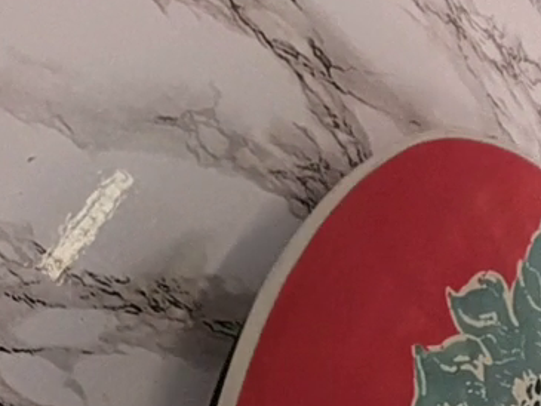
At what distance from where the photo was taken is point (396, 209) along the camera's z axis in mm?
154

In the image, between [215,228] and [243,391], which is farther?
[215,228]

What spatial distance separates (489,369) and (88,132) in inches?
6.52

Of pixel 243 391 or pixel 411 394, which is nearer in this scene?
pixel 243 391

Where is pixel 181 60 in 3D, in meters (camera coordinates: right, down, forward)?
(-0.029, -0.048, 0.163)

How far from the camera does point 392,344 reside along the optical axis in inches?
5.87

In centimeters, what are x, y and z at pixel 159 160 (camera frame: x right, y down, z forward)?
(-3.4, -1.3, 15.3)

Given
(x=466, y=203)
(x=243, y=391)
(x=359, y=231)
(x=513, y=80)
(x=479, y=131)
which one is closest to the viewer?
(x=243, y=391)

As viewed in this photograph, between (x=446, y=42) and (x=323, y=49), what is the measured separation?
0.250ft

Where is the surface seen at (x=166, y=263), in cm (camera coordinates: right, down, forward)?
(-3.1, 1.8, 14.8)

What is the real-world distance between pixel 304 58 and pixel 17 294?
5.04 inches

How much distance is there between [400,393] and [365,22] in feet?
0.478

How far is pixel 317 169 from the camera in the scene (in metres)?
0.178

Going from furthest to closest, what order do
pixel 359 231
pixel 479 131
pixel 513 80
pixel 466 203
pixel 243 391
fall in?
pixel 513 80, pixel 479 131, pixel 466 203, pixel 359 231, pixel 243 391

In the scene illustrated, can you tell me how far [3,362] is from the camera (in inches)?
4.75

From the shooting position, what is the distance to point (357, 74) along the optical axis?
19.7 cm

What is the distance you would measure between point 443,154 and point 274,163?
0.190 feet

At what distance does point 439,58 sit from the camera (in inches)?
8.78

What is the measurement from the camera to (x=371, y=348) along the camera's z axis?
0.144m

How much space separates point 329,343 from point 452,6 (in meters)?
0.189

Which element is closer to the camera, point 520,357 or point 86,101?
point 86,101

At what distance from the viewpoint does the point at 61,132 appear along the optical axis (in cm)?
14.1

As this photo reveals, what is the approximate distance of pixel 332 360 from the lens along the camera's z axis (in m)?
0.135
